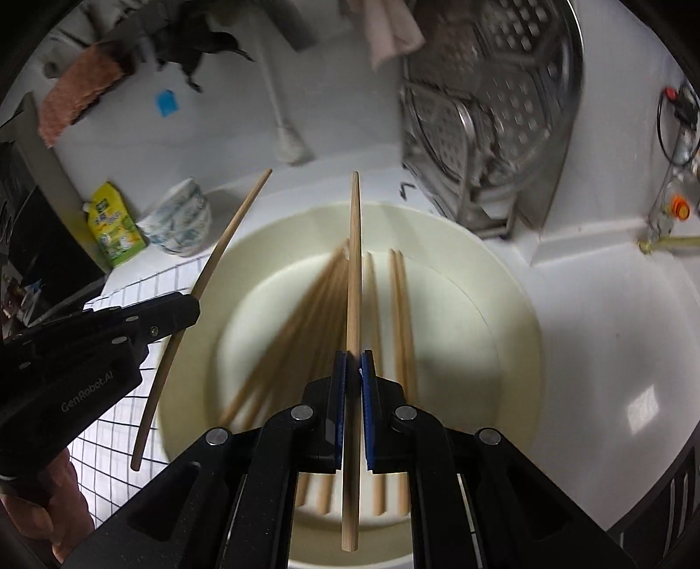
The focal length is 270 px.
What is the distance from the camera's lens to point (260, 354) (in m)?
0.233

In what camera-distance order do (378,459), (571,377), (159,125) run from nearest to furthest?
1. (378,459)
2. (571,377)
3. (159,125)

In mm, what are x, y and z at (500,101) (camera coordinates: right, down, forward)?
(126, -166, 155)

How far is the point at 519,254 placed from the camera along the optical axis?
0.282 m

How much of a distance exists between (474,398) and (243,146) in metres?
0.470

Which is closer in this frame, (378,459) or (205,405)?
(378,459)

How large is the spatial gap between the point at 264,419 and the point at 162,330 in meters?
0.120

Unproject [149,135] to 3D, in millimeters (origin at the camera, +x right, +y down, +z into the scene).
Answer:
(-350, -282, 302)

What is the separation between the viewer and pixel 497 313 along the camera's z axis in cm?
19.6

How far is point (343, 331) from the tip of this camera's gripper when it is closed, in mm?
101

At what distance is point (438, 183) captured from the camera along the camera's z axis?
34.2 cm

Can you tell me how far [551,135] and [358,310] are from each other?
0.179m

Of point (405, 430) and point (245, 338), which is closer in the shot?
point (405, 430)

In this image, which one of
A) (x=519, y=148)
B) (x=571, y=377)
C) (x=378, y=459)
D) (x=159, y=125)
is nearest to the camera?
(x=378, y=459)

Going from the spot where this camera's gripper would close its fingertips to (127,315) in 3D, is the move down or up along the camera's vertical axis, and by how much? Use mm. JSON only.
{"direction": "up", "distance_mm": 28}

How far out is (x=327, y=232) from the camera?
271 mm

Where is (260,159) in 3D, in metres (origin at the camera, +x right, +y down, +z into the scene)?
(-0.155, -0.237, 0.397)

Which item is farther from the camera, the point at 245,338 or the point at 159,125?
the point at 159,125

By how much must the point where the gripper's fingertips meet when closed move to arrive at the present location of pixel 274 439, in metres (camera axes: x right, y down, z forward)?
(-0.022, 0.002, -0.065)

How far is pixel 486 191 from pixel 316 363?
224mm

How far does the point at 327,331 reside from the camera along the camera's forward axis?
233 mm

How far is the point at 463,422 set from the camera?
0.173m

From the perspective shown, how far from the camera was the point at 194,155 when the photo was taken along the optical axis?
36.0 centimetres

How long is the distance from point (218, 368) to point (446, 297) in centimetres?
22.7

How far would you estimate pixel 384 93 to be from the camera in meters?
0.332

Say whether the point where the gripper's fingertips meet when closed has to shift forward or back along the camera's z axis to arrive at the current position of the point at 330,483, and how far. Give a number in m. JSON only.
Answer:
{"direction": "forward", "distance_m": 0.030}

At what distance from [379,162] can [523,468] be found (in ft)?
1.550
